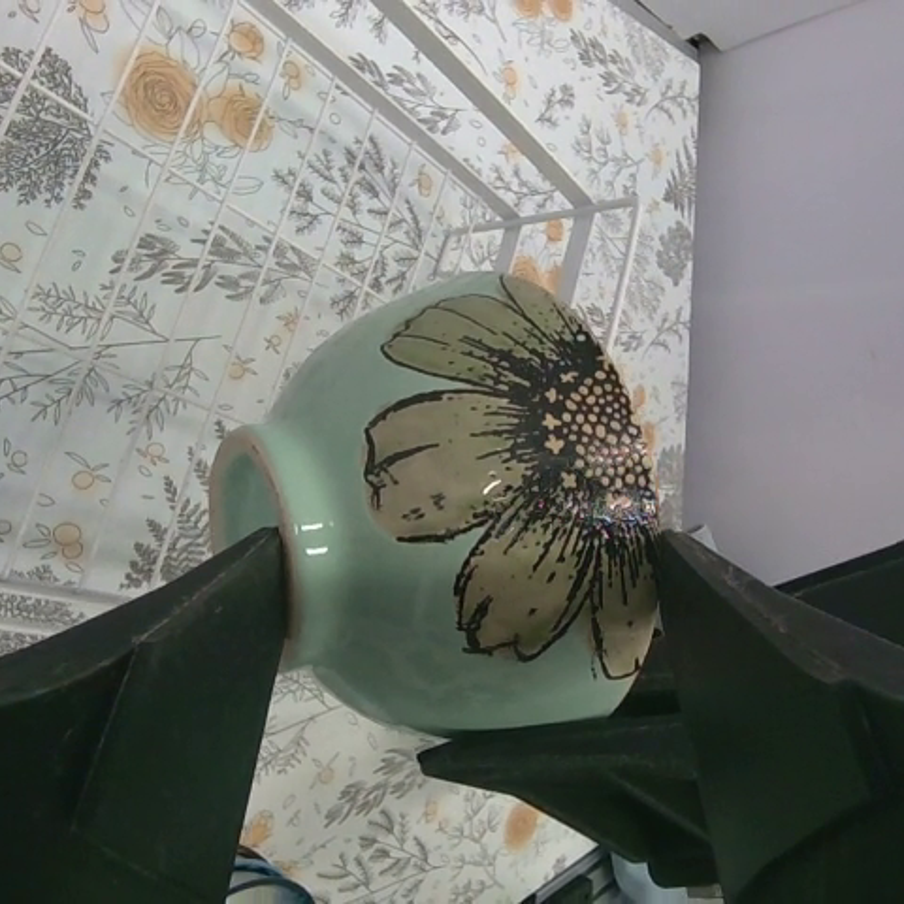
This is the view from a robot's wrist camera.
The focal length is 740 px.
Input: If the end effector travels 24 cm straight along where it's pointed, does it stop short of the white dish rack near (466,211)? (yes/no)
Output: yes
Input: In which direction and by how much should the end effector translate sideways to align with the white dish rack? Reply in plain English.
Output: Looks like 0.9 cm to the left.
